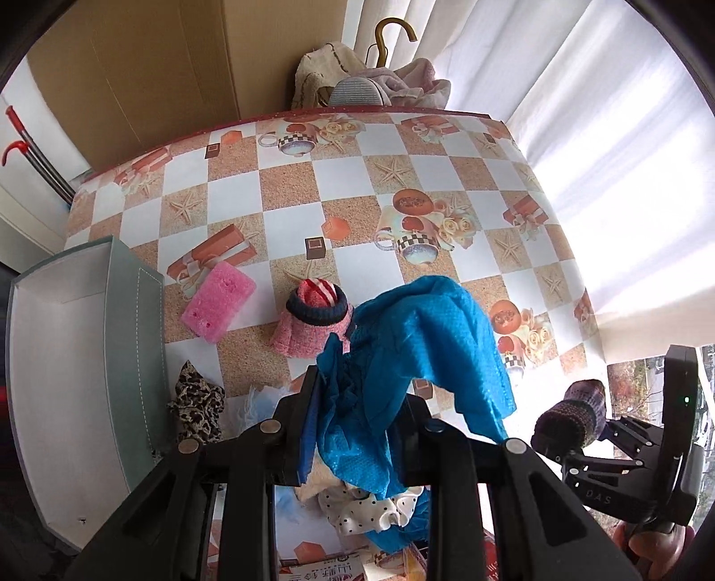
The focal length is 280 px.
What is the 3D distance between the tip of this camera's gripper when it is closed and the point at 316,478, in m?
0.096

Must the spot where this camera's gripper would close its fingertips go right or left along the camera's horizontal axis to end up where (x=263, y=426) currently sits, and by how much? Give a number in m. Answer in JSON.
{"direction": "left", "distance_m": 0.027}

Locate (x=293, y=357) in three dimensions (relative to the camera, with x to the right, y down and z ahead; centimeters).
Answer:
(-5.3, 4.9, 24.5)

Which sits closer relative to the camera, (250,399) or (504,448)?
(504,448)

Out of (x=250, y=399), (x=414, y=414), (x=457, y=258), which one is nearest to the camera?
(x=414, y=414)

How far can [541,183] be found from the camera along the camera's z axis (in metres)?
0.371

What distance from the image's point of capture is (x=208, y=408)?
190 mm

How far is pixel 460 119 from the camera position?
369 mm

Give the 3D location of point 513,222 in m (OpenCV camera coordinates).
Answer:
(0.229, -0.116, 0.326)

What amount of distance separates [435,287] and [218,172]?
318 millimetres

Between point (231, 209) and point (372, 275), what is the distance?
0.173 meters

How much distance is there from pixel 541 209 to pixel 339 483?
457mm

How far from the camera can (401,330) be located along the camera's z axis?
7.1cm

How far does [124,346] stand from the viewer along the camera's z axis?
15.6 centimetres

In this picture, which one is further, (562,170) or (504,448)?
(562,170)

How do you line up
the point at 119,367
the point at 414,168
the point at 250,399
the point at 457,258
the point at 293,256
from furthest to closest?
the point at 414,168 > the point at 457,258 > the point at 293,256 > the point at 250,399 > the point at 119,367

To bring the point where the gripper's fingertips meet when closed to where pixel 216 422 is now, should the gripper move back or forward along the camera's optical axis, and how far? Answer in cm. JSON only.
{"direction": "forward", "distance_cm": 6.2}

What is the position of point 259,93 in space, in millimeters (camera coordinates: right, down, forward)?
(-181, -419, 404)

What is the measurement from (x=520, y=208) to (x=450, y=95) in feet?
1.146

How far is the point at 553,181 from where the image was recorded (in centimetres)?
34.4

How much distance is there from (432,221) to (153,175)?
1.214 feet

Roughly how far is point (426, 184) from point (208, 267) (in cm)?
27.6

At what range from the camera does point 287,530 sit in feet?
0.647

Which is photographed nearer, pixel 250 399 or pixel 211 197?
pixel 250 399

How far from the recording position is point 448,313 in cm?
7.1

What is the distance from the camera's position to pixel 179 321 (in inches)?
9.31

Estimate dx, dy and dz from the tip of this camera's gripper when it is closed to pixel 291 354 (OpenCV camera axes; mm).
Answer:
(-50, 8, 97)
